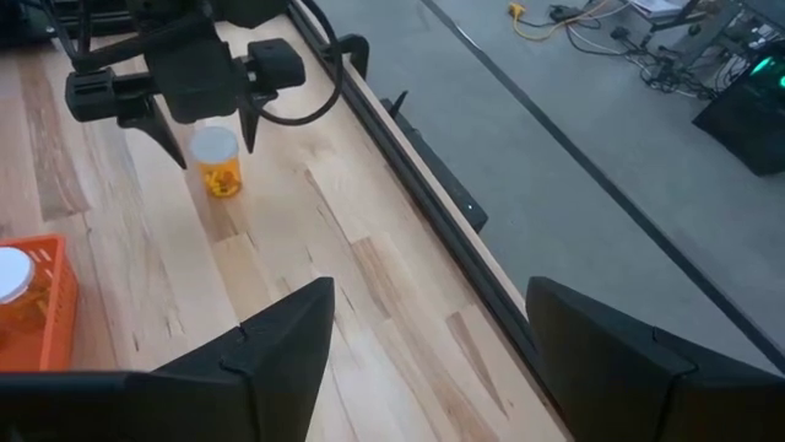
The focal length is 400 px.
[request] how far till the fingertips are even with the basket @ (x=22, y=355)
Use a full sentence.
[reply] Projected onto the approach axis, the distance from the fingertips to the basket @ (x=22, y=355) comes to 16.4 cm.
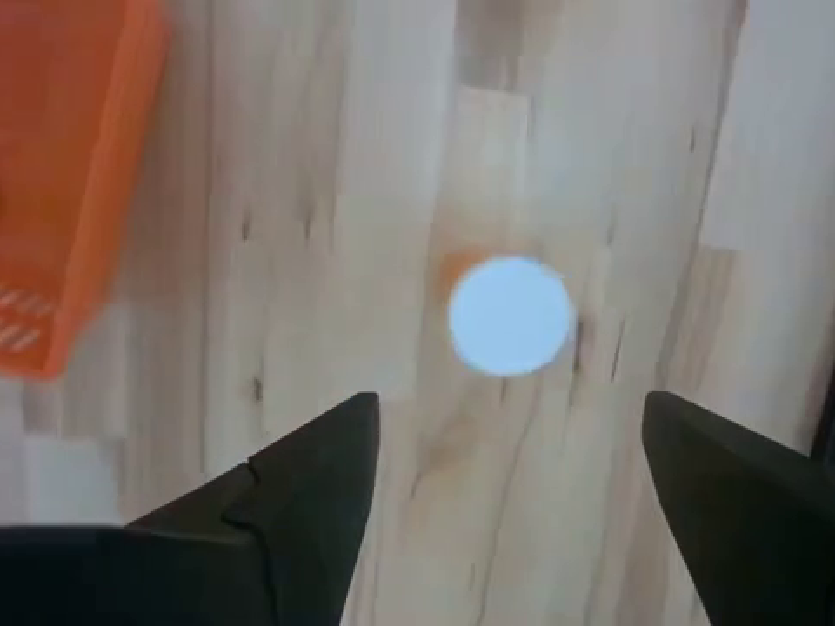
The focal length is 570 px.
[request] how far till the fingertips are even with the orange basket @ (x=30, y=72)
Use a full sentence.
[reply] Projected onto the approach axis, the distance from the fingertips to the orange basket @ (x=30, y=72) comes to 14.5 cm.
